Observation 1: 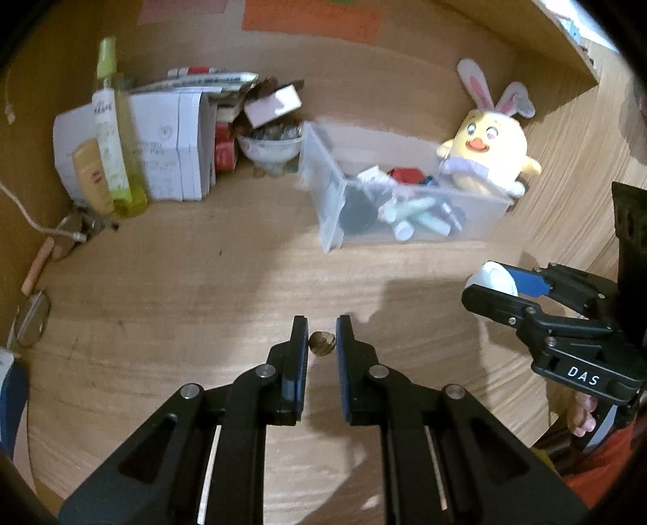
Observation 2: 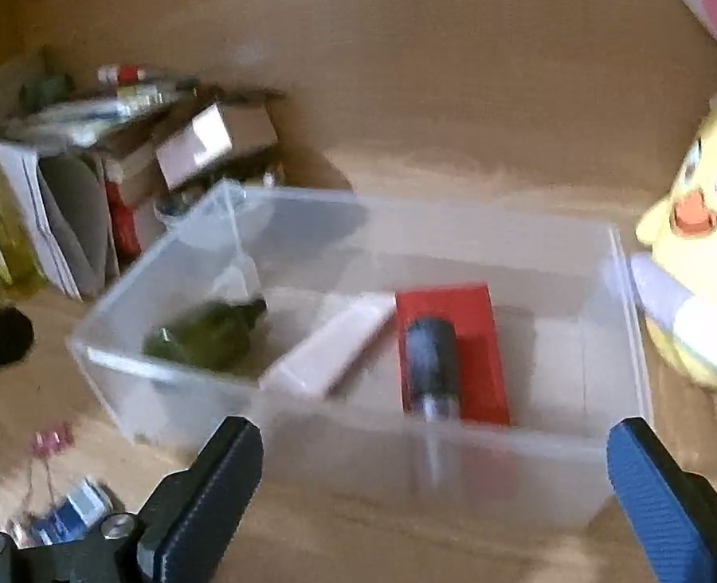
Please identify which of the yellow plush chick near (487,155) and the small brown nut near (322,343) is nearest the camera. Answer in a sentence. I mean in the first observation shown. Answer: The small brown nut is closest.
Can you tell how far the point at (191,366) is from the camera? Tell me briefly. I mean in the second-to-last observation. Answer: Approximately 14.4 centimetres.
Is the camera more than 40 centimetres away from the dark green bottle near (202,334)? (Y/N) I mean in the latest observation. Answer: N.
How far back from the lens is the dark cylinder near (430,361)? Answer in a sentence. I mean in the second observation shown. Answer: It's 23.4 centimetres away.
